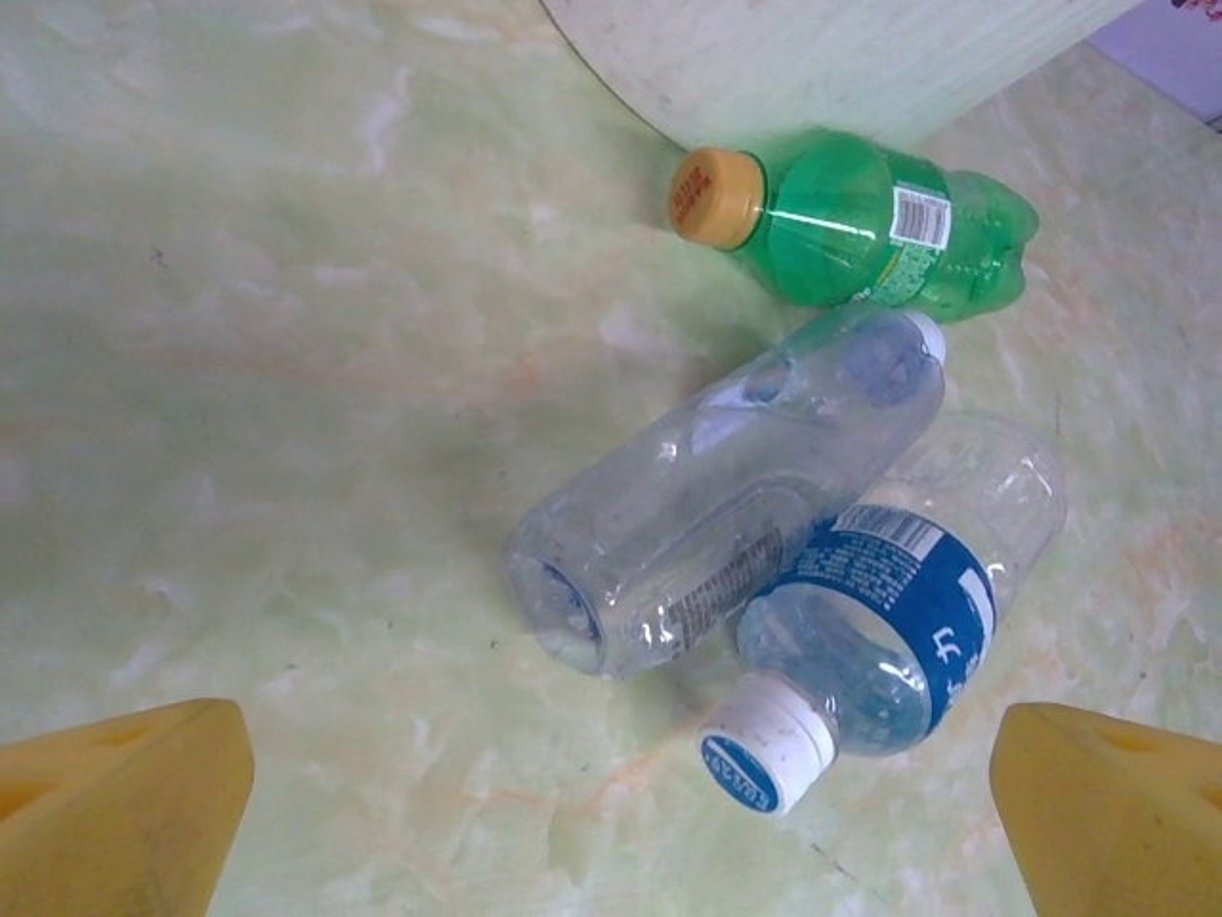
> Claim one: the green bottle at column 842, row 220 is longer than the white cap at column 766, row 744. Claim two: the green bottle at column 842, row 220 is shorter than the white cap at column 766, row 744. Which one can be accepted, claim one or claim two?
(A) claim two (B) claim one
B
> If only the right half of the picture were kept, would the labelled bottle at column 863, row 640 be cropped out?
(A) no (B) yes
A
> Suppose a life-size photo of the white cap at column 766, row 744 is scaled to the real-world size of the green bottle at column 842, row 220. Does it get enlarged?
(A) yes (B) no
A
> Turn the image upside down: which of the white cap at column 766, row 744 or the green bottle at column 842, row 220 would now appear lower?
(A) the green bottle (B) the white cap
A
